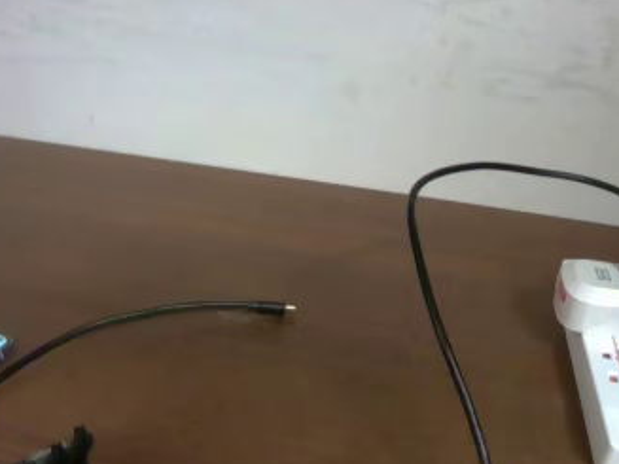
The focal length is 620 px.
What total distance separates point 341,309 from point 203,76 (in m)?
0.305

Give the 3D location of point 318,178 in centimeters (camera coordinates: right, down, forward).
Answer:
(1.2, -5.4, 64.2)

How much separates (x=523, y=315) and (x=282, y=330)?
0.581 ft

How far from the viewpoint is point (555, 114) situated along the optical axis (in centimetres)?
55.7

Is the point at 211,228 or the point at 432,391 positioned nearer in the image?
the point at 432,391

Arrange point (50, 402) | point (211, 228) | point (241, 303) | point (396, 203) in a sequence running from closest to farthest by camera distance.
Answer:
point (50, 402) → point (241, 303) → point (211, 228) → point (396, 203)

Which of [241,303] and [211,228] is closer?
[241,303]

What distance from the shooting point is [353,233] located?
0.544 metres

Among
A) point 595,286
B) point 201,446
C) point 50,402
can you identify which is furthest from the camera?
point 595,286

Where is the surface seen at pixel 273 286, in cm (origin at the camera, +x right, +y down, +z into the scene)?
(-2.5, 4.1, 46.3)

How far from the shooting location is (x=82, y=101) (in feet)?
2.187

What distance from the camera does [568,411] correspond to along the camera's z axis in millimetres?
348

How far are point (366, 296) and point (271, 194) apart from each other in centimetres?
19.5

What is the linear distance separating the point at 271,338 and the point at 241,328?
2.3cm

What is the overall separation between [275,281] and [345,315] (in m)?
0.066

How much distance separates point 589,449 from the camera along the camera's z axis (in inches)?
12.59

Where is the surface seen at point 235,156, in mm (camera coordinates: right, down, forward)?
(-73, -77, 653)

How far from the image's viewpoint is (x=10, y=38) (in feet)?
2.145

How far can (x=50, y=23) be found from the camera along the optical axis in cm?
63.7

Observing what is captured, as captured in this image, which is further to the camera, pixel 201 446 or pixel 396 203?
pixel 396 203

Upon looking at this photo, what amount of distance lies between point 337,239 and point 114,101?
0.289 m

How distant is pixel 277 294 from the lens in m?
0.453

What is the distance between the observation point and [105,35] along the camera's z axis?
0.629 meters
